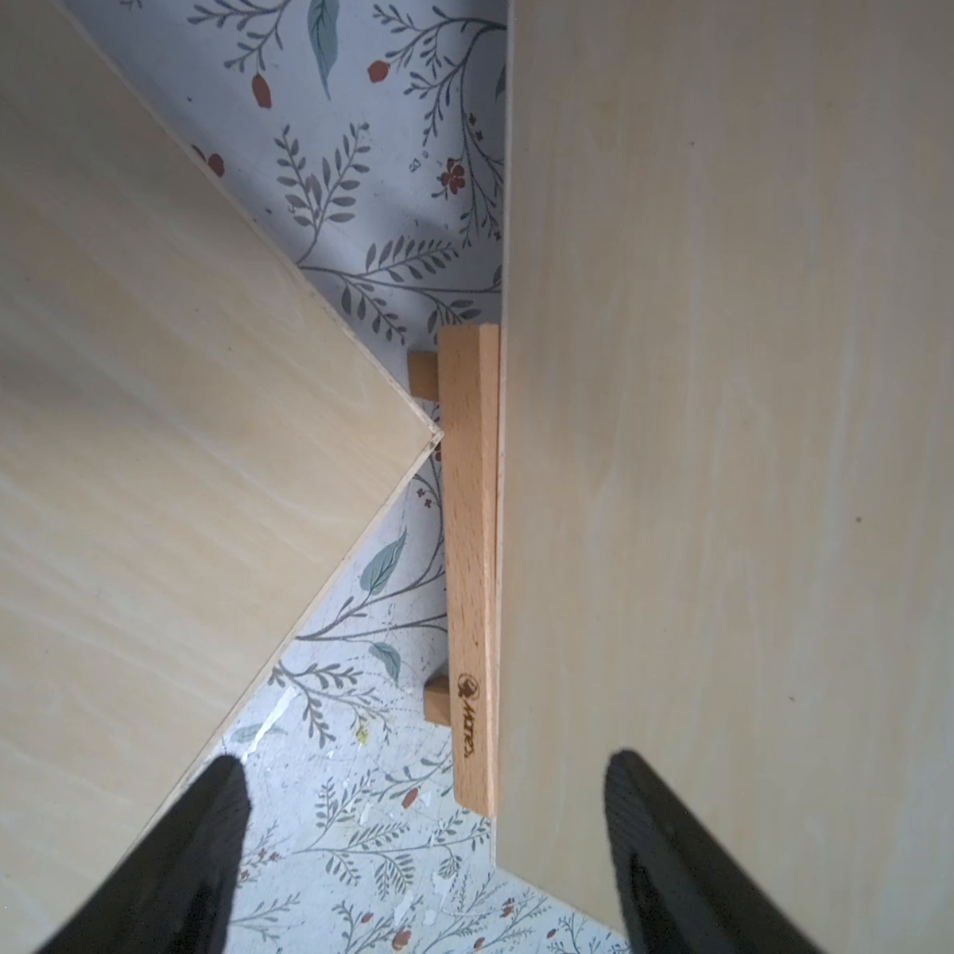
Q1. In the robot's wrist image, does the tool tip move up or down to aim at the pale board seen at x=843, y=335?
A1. Up.

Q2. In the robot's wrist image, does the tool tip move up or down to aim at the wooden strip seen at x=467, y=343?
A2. Up.

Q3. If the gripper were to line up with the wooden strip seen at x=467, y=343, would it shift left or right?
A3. Right.

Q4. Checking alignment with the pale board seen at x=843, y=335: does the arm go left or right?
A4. Right.

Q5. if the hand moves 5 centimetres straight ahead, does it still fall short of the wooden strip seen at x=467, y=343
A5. Yes.

